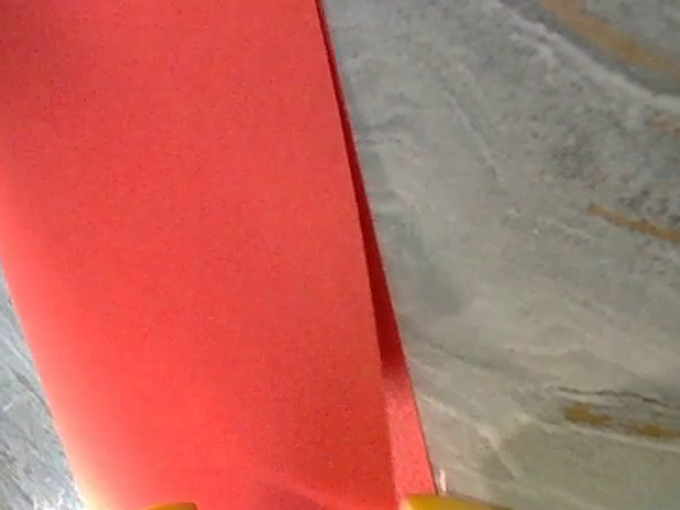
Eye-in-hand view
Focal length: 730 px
Is the camera closer to the paper at x=143, y=182 than to point x=409, y=75? (Y/N)
=> N
Pick the nearer of point x=347, y=291 and point x=98, y=400.
=> Point x=347, y=291
What margin of depth does point x=68, y=503 have over point x=549, y=233?
=> Approx. 15.3 centimeters
How far back from the lens is point x=349, y=276?
=> Approx. 8.8 centimeters
Guess how far point x=242, y=105 is from the lens.
=> Approx. 8.7 centimeters
